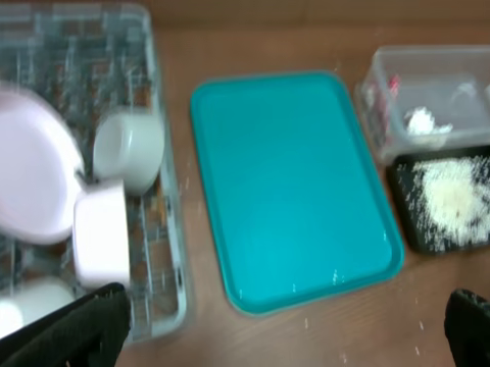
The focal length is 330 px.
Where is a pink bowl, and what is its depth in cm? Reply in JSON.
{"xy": [100, 234], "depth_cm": 33.7}
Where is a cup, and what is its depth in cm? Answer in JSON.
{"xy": [12, 310], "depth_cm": 33.6}
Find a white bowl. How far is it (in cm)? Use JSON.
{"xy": [127, 152], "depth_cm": 42.0}
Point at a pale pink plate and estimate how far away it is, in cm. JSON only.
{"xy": [12, 164], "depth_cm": 40.2}
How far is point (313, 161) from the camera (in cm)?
60.6
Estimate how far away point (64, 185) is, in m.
0.450
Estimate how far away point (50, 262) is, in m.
0.448
